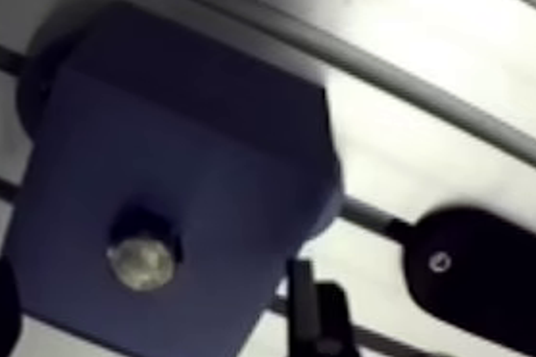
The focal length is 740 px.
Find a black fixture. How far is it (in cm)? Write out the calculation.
Pixel: (517, 292)
Endpoints: (479, 336), (529, 228)
Apparent span = sqrt((529 - 479)^2 + (336 - 228)^2) = 119 px
Real span: about 4.4 cm
Depth = focal length * real span / apparent span = 740 * 4.4 / 119 = 27.4 cm
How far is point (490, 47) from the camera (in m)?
0.23
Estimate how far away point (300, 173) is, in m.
0.18
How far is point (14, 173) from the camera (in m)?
0.26
